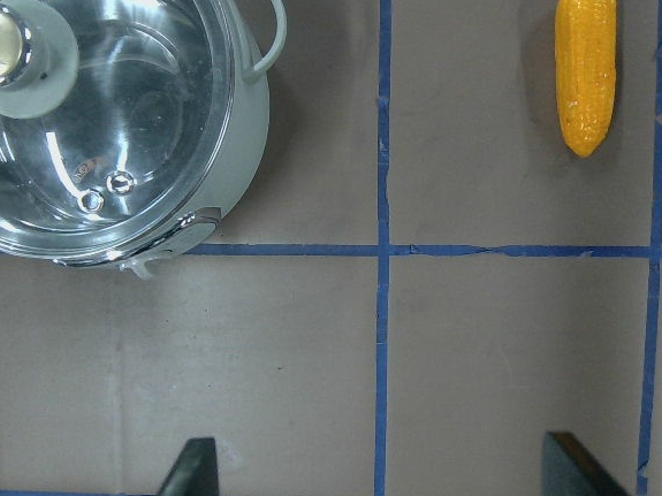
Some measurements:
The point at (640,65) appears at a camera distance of 450 mm.
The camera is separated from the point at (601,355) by 468 mm.
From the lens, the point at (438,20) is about 458 mm away.
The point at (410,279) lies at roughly 474 mm from the camera.
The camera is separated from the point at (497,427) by 478 mm.
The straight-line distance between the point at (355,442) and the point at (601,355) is 235 mm.
